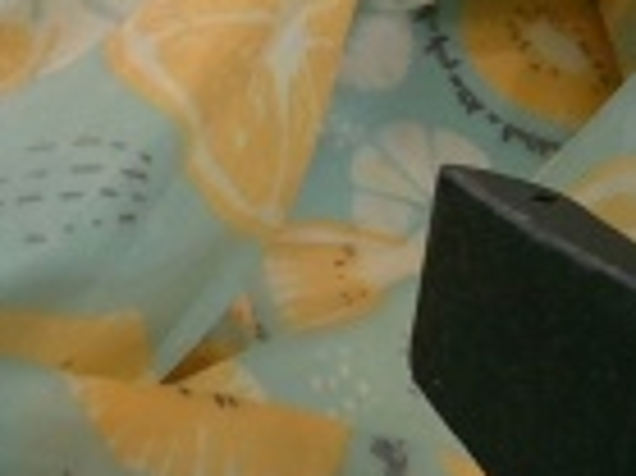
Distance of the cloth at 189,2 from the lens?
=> Depth: 12.6 centimeters.
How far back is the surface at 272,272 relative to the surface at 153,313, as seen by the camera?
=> By about 5.5 centimeters.
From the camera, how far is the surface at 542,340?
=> 9.4 centimeters, roughly.
